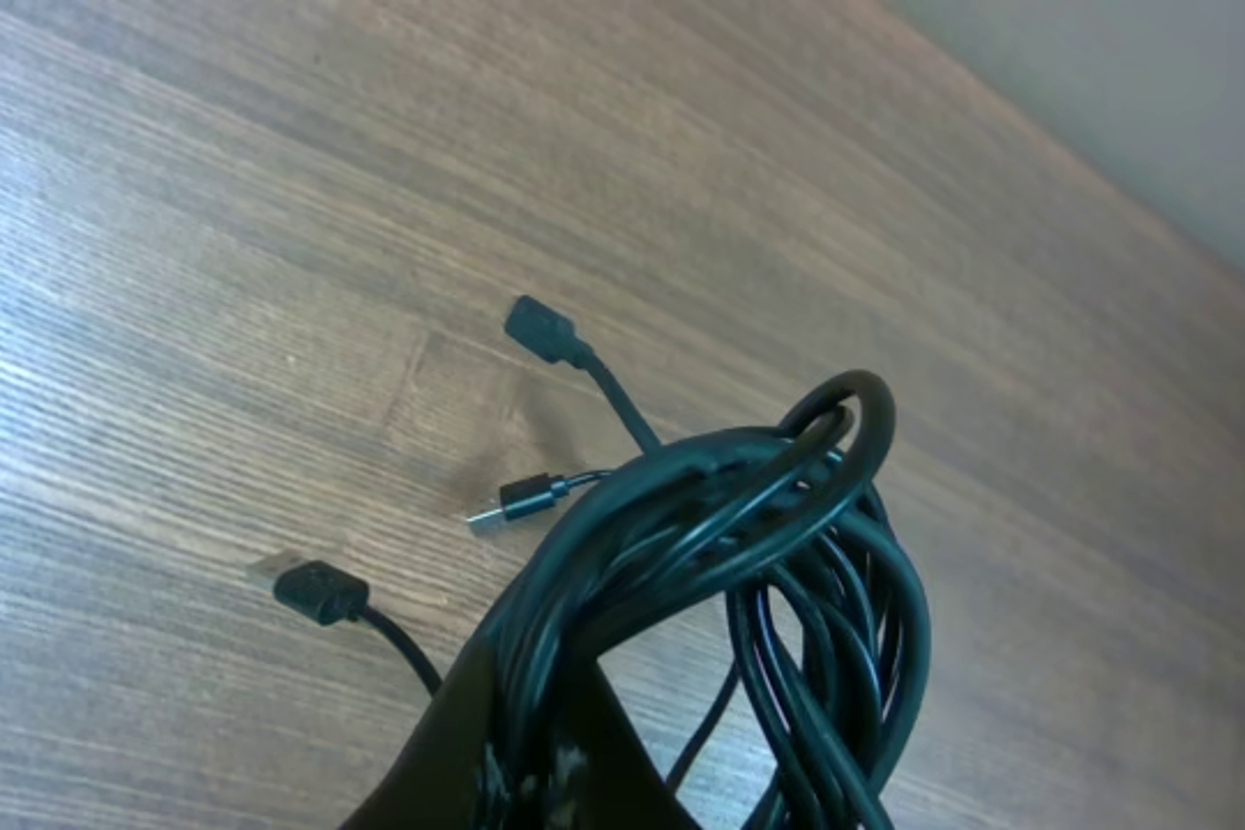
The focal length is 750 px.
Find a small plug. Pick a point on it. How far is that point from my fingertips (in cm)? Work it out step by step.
Where the fingertips would meet: pixel (524, 681), depth ≈ 9.5 cm
Small plug: pixel (312, 586), depth ≈ 22.8 cm
Forward = object depth − fingertip depth = 22.8 − 9.5 = 13.3 cm
Right of the fingertips ≈ -6.6 cm
Down from the fingertips ≈ 1.8 cm
Straight-line distance = √(forward² + right² + down²) = √(13.3² + (-6.6)² + 1.8²) = 15.0 cm
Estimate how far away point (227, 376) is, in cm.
23.0
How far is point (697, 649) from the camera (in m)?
0.278
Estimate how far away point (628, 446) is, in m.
0.282
